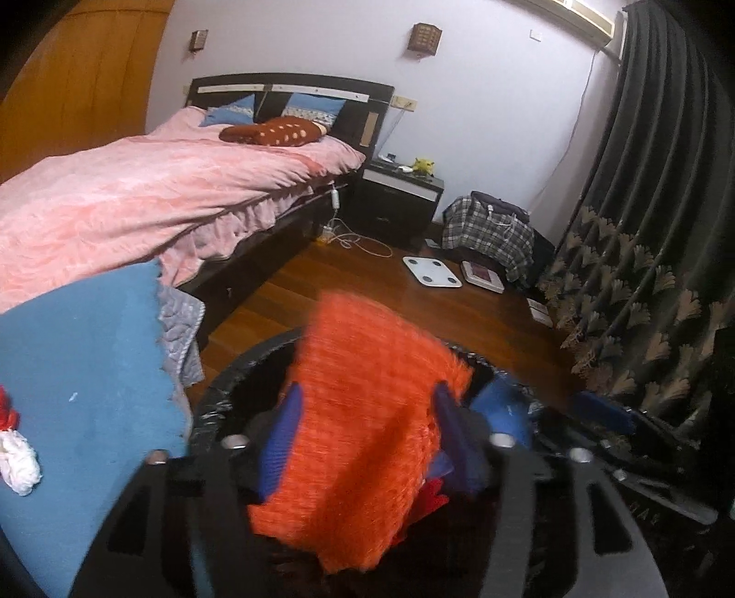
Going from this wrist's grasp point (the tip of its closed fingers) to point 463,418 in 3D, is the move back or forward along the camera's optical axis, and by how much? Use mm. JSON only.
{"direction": "back", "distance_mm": 38}

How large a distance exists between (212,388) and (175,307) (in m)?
0.27

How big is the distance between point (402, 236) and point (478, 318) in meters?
0.69

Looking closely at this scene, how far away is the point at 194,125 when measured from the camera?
1.43 metres

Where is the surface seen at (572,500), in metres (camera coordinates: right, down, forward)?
(0.054, 0.049, 0.046)

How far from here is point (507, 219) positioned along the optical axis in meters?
1.57

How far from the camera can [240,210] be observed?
31.74 inches

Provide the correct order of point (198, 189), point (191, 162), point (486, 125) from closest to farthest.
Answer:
1. point (198, 189)
2. point (191, 162)
3. point (486, 125)

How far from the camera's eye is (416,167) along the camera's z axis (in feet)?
5.45

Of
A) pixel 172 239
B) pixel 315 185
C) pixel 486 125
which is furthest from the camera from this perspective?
pixel 486 125

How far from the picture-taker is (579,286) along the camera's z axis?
1.28 metres

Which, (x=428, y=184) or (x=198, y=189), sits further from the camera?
(x=428, y=184)

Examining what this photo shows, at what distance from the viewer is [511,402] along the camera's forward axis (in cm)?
27.3

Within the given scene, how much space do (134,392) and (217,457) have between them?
0.666 ft

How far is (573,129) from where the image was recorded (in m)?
1.26

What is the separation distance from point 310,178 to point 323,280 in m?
0.47

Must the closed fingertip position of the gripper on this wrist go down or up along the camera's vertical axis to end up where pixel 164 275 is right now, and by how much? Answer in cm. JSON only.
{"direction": "up", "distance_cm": 12.8}

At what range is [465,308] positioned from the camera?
4.590 feet

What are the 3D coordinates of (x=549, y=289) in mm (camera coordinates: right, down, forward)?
(1220, -159, 1604)

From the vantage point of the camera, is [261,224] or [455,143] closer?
[261,224]

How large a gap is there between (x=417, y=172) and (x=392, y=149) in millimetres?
297

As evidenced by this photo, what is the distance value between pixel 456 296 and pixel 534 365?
21.94 inches

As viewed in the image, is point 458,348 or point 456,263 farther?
point 456,263

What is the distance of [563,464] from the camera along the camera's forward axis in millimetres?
61

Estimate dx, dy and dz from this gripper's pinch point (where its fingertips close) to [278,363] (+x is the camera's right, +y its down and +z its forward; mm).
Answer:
(-85, 13, 128)

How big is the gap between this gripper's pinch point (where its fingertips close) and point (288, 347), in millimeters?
158

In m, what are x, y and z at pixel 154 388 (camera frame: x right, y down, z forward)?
(-0.193, 0.068, 0.196)
